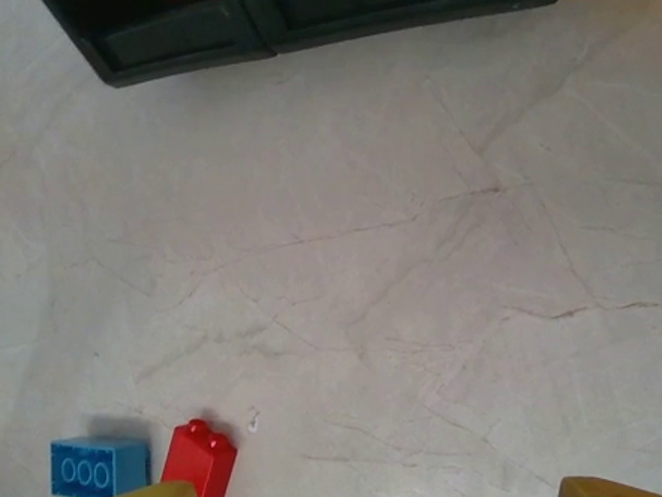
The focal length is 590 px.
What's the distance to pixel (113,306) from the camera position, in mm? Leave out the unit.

361

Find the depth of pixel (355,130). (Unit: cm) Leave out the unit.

26.5

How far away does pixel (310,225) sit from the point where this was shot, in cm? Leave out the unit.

27.6

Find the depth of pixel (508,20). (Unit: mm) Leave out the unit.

227

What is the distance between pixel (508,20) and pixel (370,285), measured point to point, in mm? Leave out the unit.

118

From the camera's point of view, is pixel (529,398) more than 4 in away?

Yes.

